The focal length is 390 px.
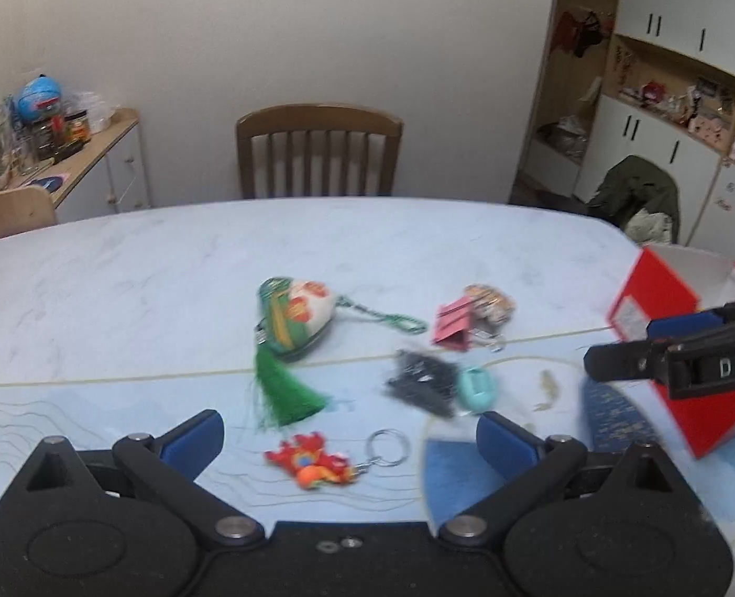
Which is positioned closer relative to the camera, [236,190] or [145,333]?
[145,333]

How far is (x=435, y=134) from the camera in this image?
1.194 metres

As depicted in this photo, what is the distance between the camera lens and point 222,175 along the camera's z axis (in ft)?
3.594

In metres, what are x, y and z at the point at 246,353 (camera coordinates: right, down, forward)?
(-0.100, 0.045, 0.311)

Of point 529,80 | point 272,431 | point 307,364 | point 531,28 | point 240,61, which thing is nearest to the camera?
point 272,431

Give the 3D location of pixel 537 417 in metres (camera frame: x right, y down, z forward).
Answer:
(0.140, 0.095, 0.289)

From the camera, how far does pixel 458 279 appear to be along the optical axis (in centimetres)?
42.5

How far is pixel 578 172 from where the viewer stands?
7.754 feet

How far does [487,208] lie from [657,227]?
1.044 metres

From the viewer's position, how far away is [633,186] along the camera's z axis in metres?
1.312

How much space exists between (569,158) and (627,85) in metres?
0.752

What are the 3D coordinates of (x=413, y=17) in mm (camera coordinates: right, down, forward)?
(142, -830, 924)

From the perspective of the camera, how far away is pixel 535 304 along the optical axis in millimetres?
409

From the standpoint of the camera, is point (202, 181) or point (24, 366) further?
point (202, 181)

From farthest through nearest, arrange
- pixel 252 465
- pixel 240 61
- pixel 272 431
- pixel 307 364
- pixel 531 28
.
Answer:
1. pixel 531 28
2. pixel 240 61
3. pixel 307 364
4. pixel 272 431
5. pixel 252 465

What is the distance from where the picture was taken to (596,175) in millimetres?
2195

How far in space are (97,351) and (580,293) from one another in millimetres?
534

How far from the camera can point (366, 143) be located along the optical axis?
1.047 meters

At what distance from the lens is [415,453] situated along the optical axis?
10.09 inches

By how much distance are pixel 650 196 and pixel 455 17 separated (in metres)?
0.973

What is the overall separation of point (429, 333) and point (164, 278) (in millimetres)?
278

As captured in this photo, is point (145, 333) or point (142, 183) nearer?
point (145, 333)

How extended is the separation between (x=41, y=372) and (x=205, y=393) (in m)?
0.173
